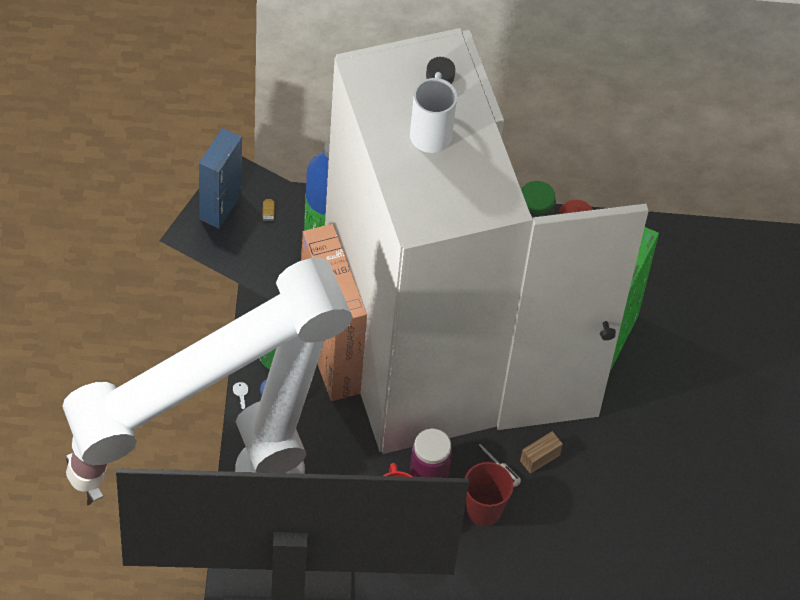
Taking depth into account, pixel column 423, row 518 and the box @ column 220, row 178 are 3 ft apart.
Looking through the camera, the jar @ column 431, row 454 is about 16 ft away.
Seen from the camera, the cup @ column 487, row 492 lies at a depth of 16 ft.
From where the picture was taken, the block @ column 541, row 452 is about 16 ft away.
